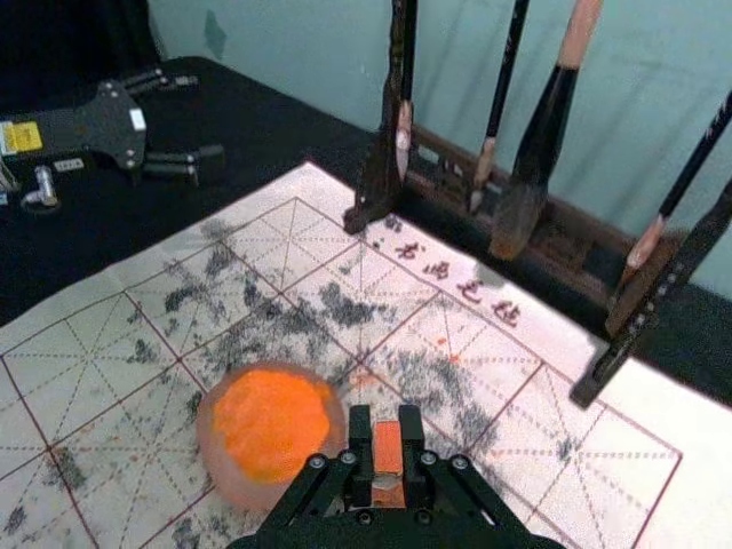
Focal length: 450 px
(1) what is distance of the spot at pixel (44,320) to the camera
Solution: About 37.3 centimeters.
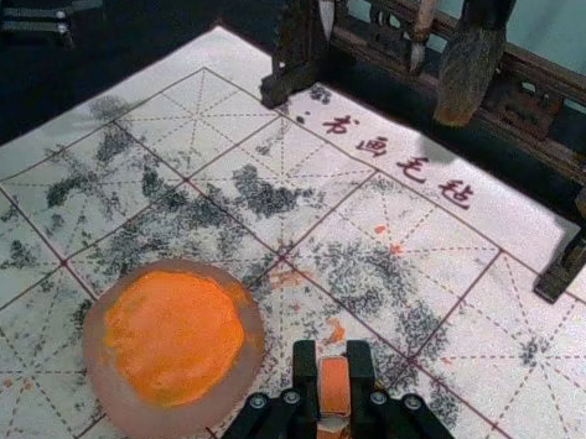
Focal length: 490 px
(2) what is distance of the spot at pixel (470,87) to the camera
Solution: About 26.6 centimeters.
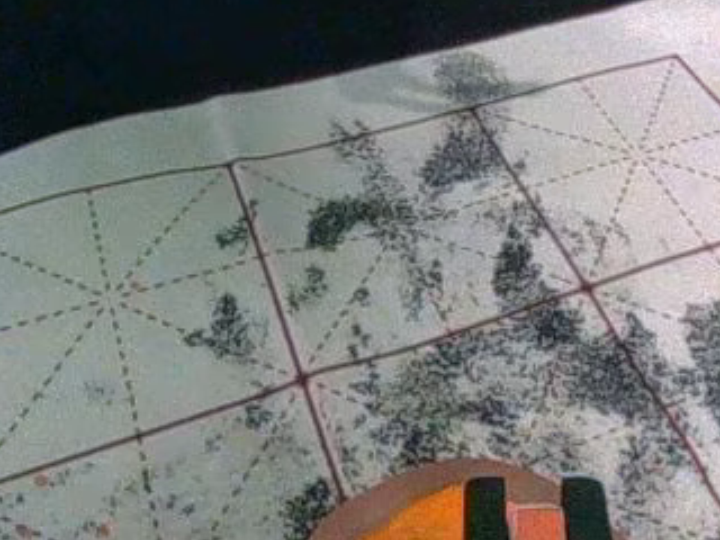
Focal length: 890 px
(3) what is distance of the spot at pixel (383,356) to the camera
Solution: About 28.2 centimeters.
